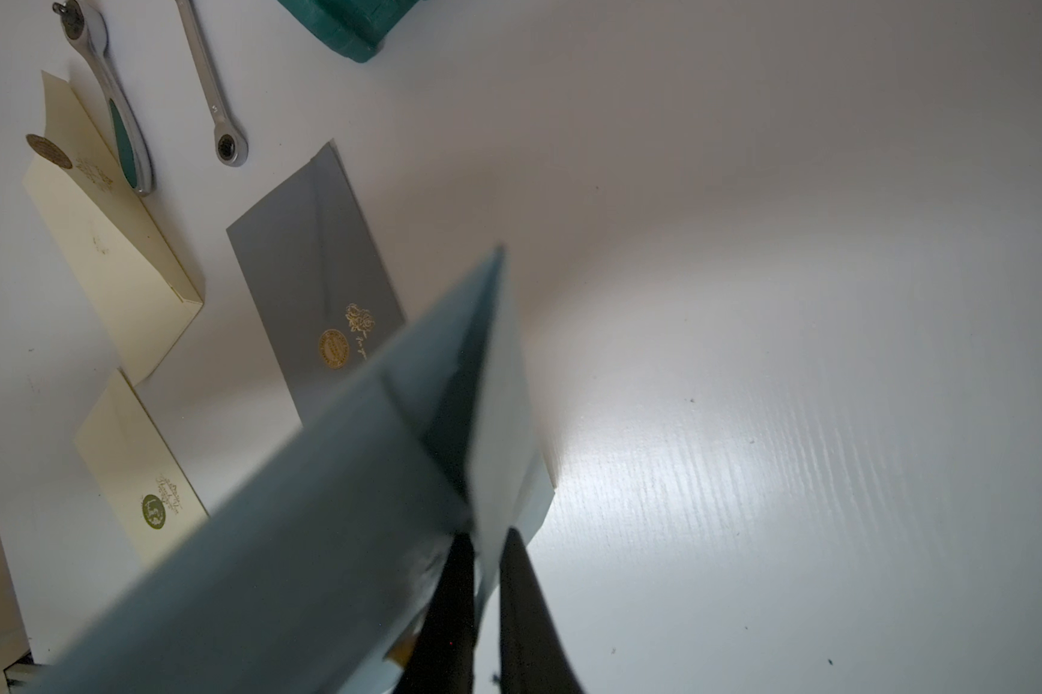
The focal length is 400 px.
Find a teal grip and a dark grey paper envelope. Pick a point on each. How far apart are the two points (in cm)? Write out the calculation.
Teal grip: pixel (118, 125), depth: about 32.0 cm
Dark grey paper envelope: pixel (302, 240), depth: about 27.9 cm
Difference across the image: about 18.9 cm
Depth difference = 32.0 - 27.9 = 4.1 cm
Total distance = sqrt(difference across the image^2 + depth difference^2) = sqrt(18.9^2 + 4.1^2) = 19.3 cm
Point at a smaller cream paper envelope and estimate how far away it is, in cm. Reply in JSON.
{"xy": [122, 260], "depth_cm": 34.8}
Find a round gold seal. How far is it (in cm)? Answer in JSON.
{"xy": [334, 345], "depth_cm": 27.8}
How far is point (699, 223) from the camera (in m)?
0.196
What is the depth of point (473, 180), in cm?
23.3
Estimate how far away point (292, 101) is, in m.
0.272
